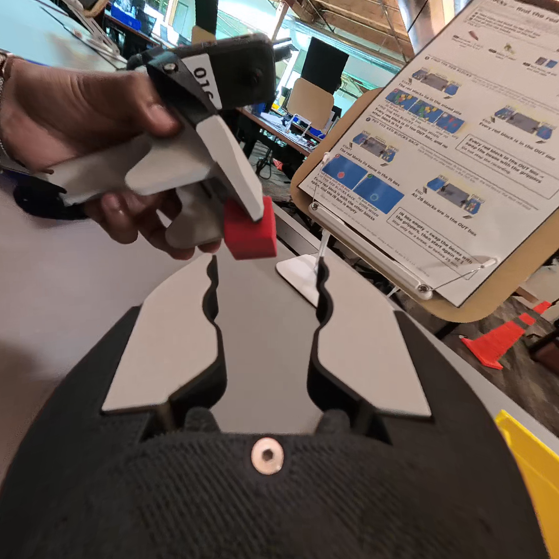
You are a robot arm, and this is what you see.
As for the yellow box seen at (549,490) and the orange cone seen at (494,343), the farther away is the orange cone.
Looking through the camera, the clipboard stand seen at (450,160) is about 37.4 centimeters away.
Of point (301,142) and point (497,24), the one with the larger depth is point (301,142).
Along the camera's viewing axis, point (404,180) is 38.5 centimeters out.
Measured from the camera, point (282,344) is 35.5 centimeters away.
